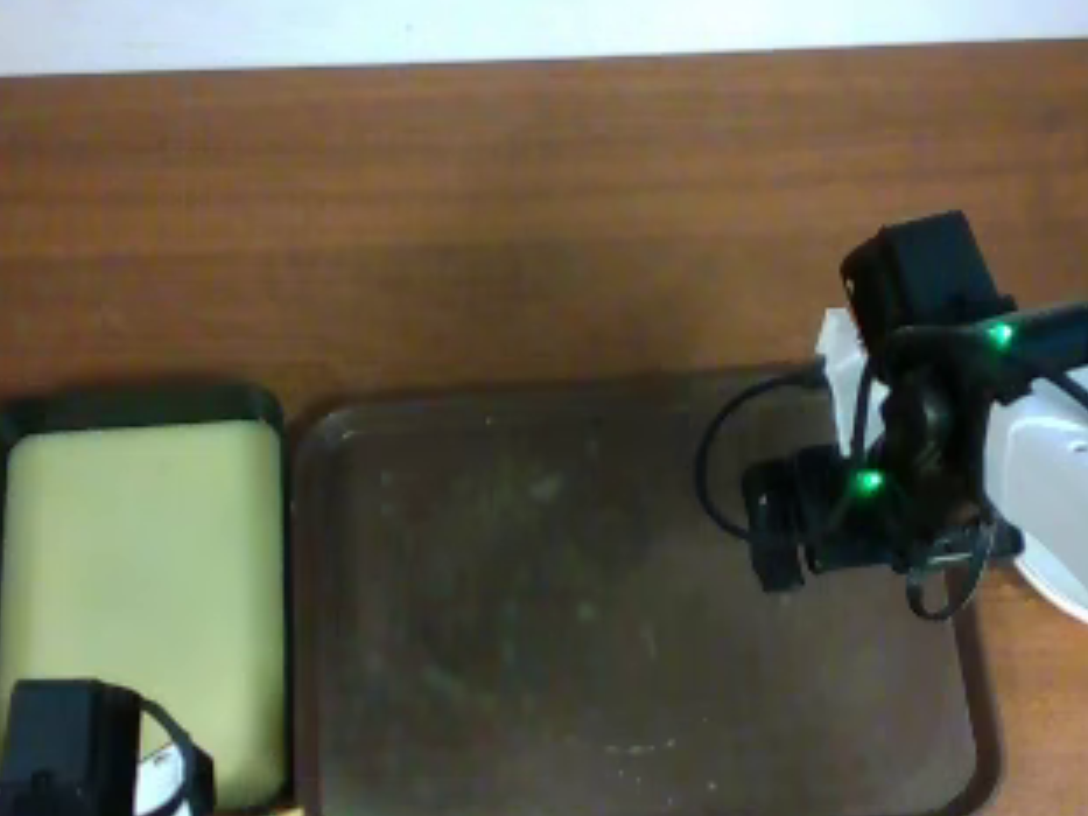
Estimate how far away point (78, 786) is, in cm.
68.2
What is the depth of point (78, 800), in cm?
68.0
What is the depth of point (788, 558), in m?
0.814
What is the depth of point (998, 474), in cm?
62.1
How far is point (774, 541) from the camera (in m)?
0.809
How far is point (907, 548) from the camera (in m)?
0.790
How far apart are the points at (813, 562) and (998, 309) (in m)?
0.160
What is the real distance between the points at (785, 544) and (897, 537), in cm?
5.8
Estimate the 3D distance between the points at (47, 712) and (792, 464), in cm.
37.6
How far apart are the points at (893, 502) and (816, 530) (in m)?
0.050
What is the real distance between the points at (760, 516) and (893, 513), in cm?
7.6
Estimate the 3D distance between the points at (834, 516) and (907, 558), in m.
0.042
